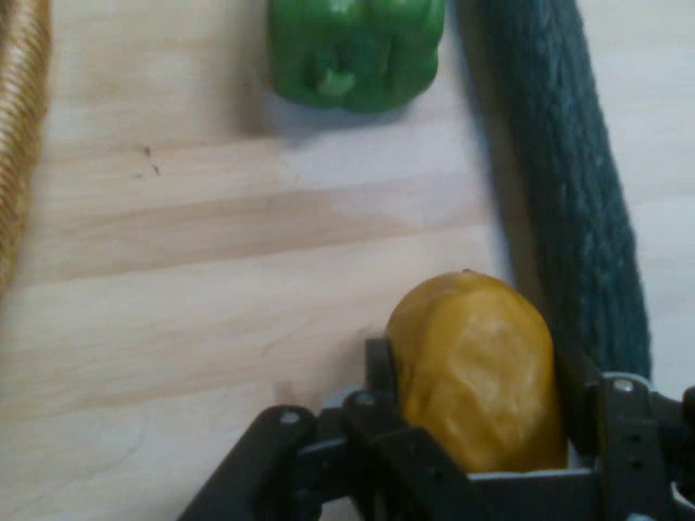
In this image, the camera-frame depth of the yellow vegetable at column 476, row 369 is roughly 15.7 centimetres.
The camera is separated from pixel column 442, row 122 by 28.4 centimetres.
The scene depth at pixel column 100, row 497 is 22.8 centimetres.
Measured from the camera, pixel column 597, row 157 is 24.4 centimetres away.
